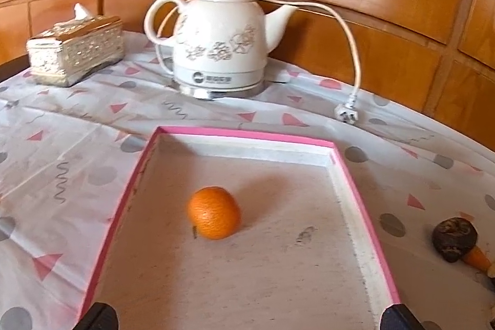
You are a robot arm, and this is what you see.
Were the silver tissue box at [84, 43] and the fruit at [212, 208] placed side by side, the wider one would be the silver tissue box.
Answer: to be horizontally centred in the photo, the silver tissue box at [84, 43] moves right.
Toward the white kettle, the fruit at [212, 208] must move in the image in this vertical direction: up.
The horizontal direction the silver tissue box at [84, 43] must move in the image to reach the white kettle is right.
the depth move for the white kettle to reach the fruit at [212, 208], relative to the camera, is closer
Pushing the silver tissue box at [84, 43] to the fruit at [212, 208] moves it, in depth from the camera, closer
